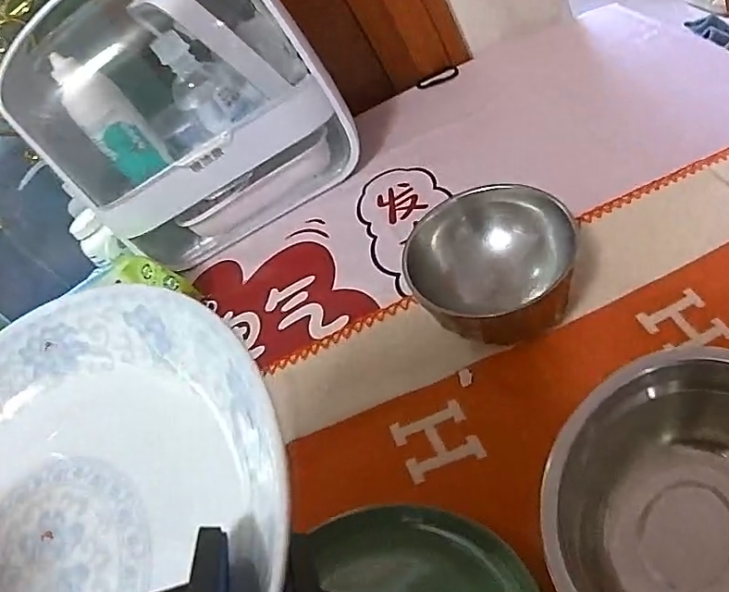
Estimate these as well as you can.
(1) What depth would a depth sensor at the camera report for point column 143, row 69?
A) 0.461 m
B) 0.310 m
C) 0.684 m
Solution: A
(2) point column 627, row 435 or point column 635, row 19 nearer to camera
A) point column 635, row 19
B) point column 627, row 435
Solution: B
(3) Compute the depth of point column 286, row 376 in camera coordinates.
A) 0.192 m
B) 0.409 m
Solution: B
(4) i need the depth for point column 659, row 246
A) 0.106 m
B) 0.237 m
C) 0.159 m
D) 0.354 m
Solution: D
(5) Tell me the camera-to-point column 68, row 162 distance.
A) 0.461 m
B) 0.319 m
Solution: A
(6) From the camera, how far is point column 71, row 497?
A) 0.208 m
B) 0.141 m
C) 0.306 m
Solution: B
